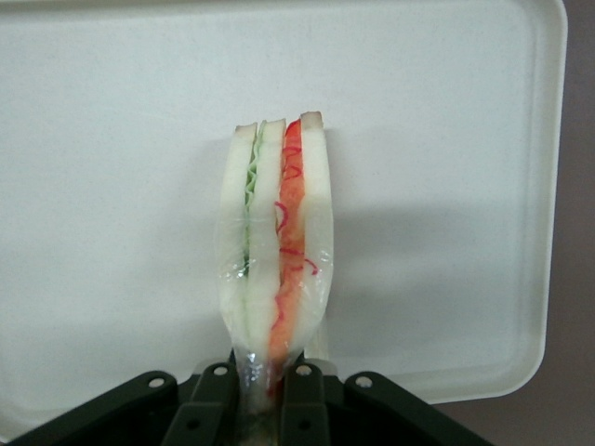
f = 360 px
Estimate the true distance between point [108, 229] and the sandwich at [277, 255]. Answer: 14.2 cm
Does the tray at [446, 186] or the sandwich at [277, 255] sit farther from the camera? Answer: the tray
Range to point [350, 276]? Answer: 23.7 cm
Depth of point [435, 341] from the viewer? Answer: 25.0 cm
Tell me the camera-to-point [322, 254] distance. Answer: 13.3 cm
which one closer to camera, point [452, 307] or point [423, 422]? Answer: point [423, 422]
